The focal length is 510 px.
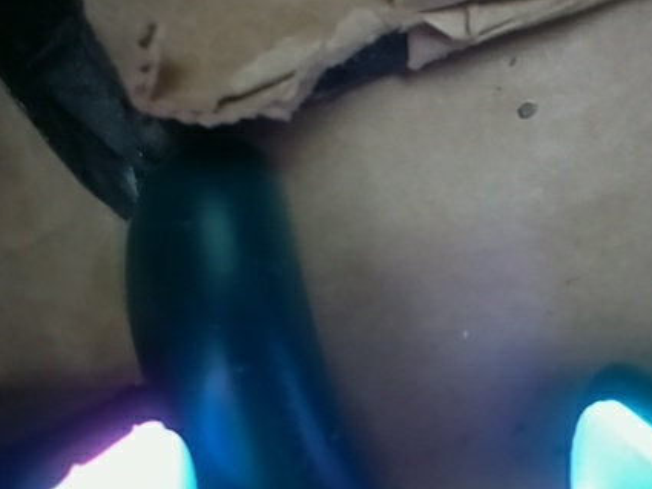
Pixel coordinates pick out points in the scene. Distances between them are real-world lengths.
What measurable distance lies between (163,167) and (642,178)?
69 mm

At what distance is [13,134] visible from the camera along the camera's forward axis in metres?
0.083

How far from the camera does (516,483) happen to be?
0.078m

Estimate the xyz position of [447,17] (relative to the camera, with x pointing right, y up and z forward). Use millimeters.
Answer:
(15, 27, 60)

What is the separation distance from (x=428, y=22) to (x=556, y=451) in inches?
2.59

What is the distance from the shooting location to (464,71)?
71mm

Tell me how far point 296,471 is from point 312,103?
0.179 ft

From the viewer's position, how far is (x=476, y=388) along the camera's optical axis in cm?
7.7

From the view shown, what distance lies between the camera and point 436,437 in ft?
0.259

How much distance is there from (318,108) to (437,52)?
20 mm

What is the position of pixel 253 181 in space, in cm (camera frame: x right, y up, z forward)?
(-1.0, 0.9, 7.4)

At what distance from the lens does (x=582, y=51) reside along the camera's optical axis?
0.221 feet

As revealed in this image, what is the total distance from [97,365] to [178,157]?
1.57 inches

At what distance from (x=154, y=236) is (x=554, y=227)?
2.29 inches

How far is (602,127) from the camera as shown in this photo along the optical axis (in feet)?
0.225

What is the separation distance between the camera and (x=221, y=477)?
0.076 meters

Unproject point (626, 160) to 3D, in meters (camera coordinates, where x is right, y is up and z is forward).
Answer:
(0.043, 0.012, 0.069)

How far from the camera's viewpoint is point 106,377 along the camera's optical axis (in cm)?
8.7
